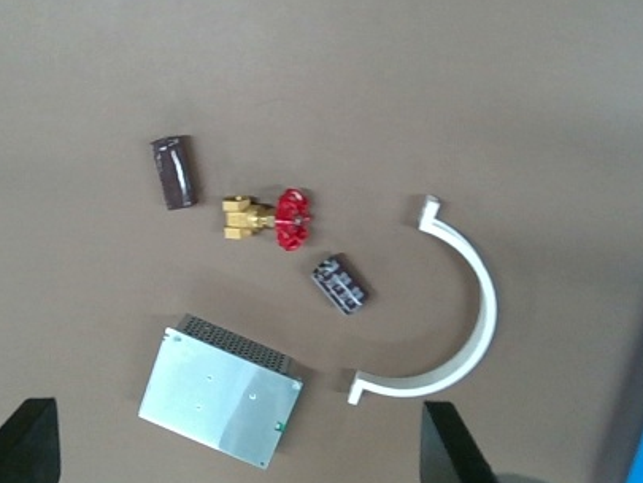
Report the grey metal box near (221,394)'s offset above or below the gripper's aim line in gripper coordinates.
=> 14.5 cm down.
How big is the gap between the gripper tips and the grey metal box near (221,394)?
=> About 40.7 cm.
